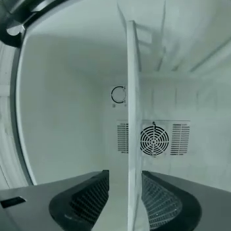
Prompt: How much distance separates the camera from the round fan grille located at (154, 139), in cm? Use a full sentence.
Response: The camera sees the round fan grille located at (154, 139) at a depth of 24.9 cm.

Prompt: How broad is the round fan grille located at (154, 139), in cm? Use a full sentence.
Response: In reality, the round fan grille located at (154, 139) is 8.0 cm wide.

